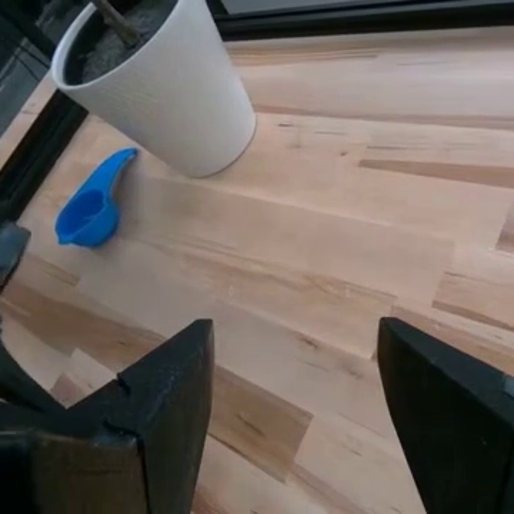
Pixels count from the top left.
Drag the white plant pot at pixel (160,77) horizontally toward the nearest side edge of the frame. Which of its sides is at the front, right or left? Return JSON. Answer: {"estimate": "left"}
Does moving the light blue cup to the image centre require increasing its x-coordinate? Return JSON. Answer: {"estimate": "yes"}
Swinging the camera left or right: which one points it more at the light blue cup? Return JSON. Answer: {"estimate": "left"}
